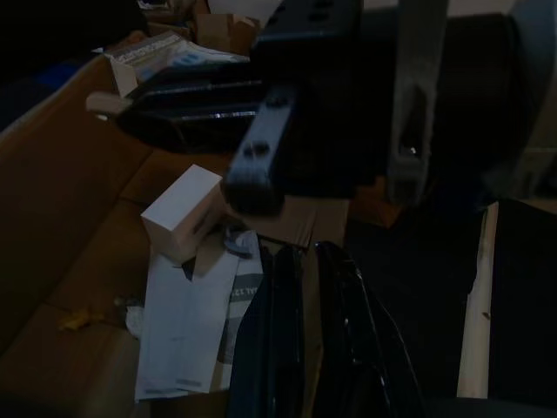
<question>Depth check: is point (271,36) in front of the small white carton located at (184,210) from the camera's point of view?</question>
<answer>Yes</answer>
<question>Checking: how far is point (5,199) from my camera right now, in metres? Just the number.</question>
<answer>0.303</answer>
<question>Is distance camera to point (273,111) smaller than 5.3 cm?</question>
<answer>No</answer>
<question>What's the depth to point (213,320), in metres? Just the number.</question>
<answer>0.383</answer>
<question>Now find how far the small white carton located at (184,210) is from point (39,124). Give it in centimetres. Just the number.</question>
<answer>15.6</answer>
